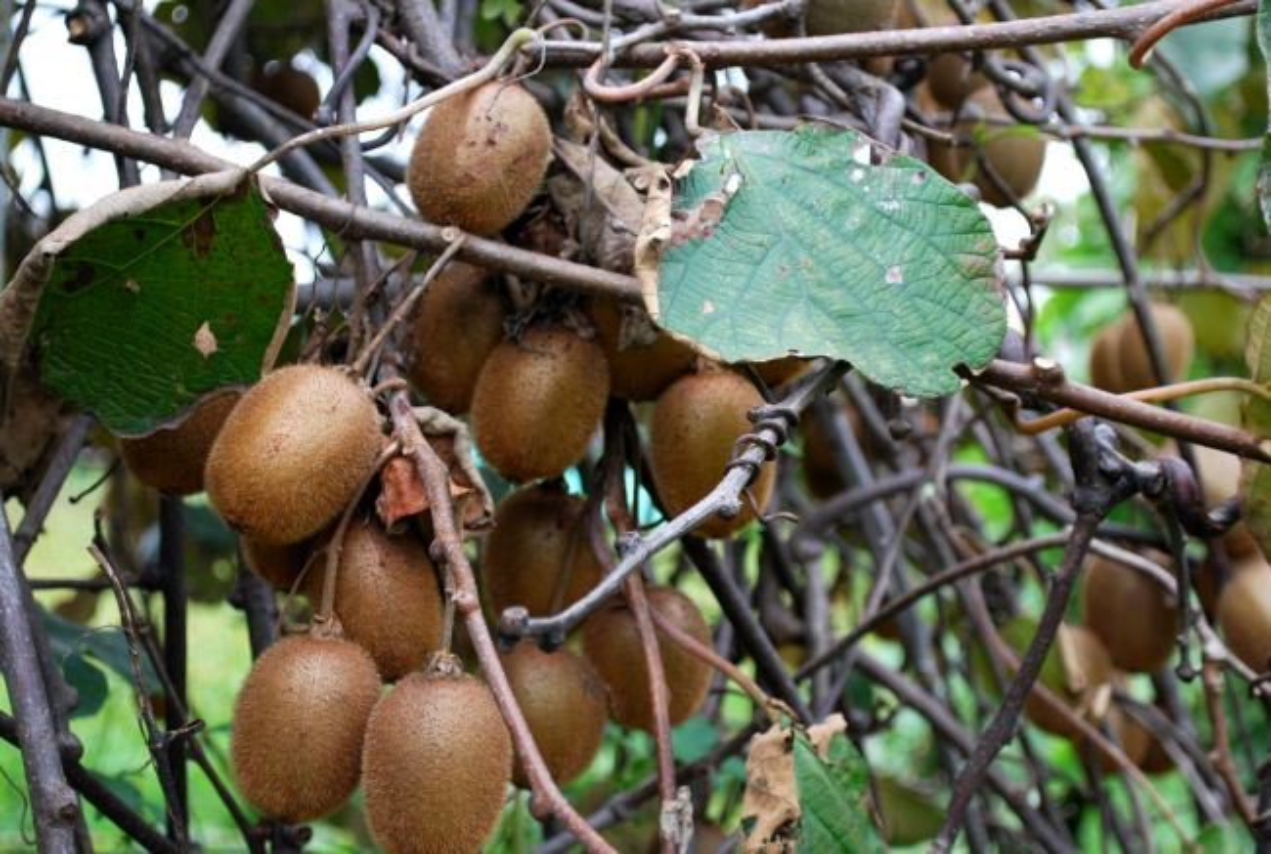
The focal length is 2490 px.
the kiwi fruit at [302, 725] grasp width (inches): 1.8
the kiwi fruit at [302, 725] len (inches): 2.5
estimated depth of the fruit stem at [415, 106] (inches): 35.6
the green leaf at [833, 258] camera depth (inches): 35.2
